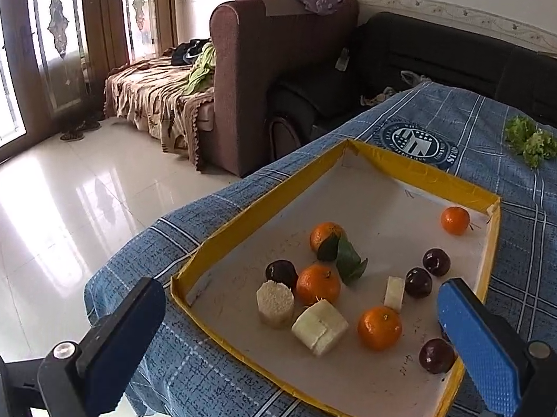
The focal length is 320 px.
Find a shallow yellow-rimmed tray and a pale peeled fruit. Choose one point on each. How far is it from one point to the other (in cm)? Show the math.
Shallow yellow-rimmed tray: pixel (389, 200), depth ≈ 39.6 cm
Pale peeled fruit: pixel (275, 300), depth ≈ 23.6 cm
Difference across the image ≈ 14.6 cm
Depth difference = 39.6 − 23.6 = 16.0 cm
Distance = √(difference across the image² + depth difference²) = √(14.6² + 16.0²) = 21.7 cm
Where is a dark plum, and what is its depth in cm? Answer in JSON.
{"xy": [418, 281], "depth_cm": 27.0}
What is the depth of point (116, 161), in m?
1.88
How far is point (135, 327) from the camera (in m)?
0.08
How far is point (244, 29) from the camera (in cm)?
123.1
